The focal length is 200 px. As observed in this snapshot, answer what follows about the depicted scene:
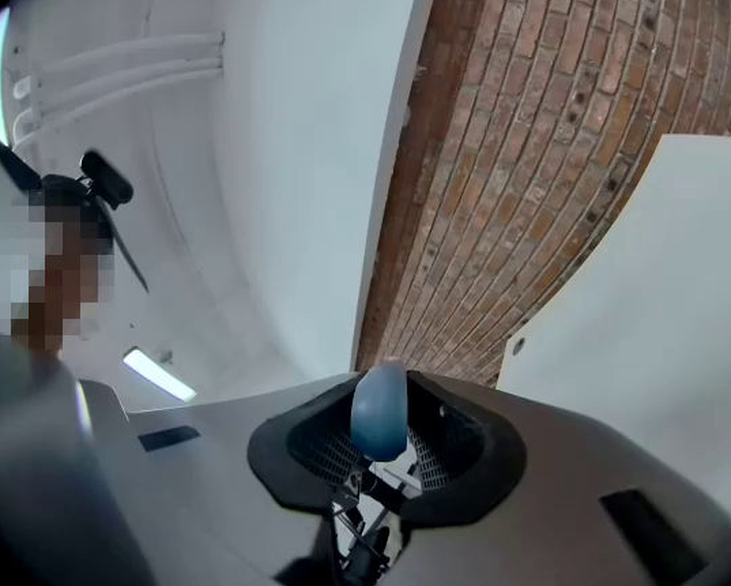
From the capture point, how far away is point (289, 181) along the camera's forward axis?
818 millimetres

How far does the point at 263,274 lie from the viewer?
174.4cm

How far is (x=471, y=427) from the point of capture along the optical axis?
0.06 meters

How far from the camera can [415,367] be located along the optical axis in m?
1.29

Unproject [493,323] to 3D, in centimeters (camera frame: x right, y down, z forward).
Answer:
(50.7, 13.2, 72.9)

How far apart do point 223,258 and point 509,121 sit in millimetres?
2475

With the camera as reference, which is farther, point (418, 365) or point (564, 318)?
point (418, 365)

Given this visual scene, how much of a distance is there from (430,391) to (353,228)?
718 mm

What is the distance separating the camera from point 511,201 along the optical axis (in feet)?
1.50

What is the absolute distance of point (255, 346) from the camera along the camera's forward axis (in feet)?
10.81

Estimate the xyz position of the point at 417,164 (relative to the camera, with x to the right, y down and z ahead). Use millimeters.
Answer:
(160, -410, 565)

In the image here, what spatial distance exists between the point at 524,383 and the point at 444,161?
65.5cm

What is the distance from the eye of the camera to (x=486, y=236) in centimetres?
56.3

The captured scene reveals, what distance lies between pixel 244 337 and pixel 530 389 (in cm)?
345.1

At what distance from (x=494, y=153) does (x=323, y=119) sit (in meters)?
0.54

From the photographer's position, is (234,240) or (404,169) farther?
(234,240)

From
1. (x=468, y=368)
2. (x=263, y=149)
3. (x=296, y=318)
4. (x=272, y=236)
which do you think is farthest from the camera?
(x=296, y=318)

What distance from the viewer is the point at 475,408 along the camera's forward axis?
7.1cm

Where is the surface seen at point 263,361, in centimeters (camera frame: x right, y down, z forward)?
(-190.3, 129.3, 361.9)

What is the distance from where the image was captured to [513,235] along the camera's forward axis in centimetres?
50.5

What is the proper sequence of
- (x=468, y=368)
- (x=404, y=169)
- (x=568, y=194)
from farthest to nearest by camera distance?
(x=468, y=368) → (x=404, y=169) → (x=568, y=194)

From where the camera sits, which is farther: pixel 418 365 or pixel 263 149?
pixel 418 365

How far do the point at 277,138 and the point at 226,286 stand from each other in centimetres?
203.9
